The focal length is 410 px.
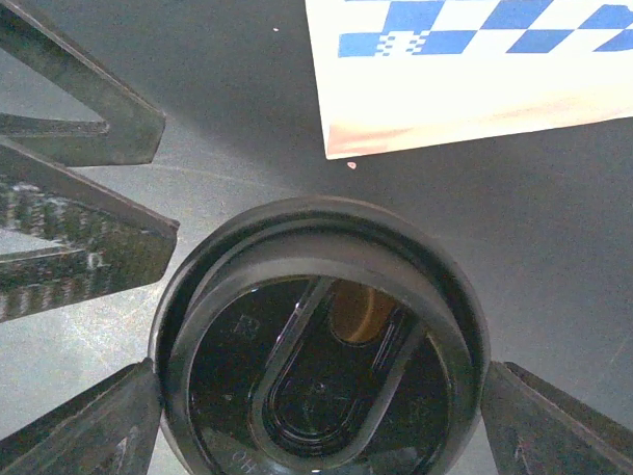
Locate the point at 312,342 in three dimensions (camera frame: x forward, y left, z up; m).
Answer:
(0.095, 0.001, -0.025)

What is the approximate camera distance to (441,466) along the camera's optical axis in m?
0.095

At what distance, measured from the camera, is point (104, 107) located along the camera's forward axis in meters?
0.108

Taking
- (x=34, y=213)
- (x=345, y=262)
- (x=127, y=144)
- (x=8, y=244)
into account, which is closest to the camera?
(x=34, y=213)

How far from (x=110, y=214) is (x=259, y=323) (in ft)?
0.129

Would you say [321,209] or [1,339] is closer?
[321,209]

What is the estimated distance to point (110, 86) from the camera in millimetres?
105

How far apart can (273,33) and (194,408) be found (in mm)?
187

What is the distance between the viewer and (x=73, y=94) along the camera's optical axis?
0.103 m

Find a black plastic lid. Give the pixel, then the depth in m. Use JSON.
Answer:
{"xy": [324, 406], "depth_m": 0.096}

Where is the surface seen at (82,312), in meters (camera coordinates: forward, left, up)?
(0.214, 0.125, -0.040)

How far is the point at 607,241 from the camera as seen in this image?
221mm

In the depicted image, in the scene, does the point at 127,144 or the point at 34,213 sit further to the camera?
the point at 127,144

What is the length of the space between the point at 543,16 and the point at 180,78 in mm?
172

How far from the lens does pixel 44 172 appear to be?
0.065 metres

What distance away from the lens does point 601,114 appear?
21.4 centimetres

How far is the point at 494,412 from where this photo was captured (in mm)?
89
